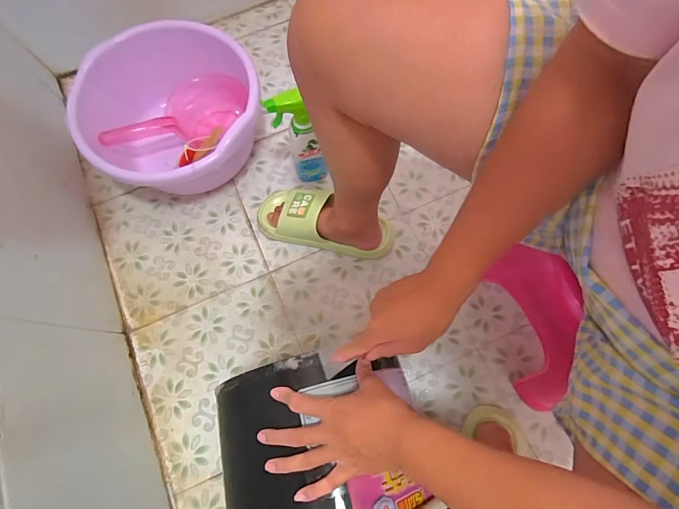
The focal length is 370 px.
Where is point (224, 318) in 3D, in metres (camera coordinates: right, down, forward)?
(-0.224, 0.124, 0.714)

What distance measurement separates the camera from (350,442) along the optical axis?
14.16 inches

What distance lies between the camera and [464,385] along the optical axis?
25.95 inches

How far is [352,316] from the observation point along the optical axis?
0.702m

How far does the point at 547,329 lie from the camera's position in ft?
1.651

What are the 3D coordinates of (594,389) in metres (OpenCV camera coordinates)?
(0.232, 0.123, 0.334)

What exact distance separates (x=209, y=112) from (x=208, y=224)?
287 millimetres

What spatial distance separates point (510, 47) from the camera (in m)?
0.298

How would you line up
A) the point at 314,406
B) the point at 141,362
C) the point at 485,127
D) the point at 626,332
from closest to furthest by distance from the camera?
the point at 626,332
the point at 485,127
the point at 314,406
the point at 141,362

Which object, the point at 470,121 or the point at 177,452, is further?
the point at 177,452

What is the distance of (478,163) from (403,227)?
395mm

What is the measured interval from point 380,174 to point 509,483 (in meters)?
0.357

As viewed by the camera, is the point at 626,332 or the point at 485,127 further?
the point at 485,127

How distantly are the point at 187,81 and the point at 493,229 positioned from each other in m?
0.762

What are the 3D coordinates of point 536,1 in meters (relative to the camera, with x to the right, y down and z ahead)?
(0.169, -0.217, 0.314)

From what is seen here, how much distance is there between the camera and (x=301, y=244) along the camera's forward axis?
743mm

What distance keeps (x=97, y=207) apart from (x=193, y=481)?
596mm

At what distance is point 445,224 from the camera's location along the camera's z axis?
0.754m

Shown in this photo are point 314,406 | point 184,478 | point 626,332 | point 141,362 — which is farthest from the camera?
point 141,362

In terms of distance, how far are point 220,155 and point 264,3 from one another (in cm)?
57.6

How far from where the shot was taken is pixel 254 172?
0.816m

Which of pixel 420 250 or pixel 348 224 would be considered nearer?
pixel 348 224

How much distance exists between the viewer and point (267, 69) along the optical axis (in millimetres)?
917
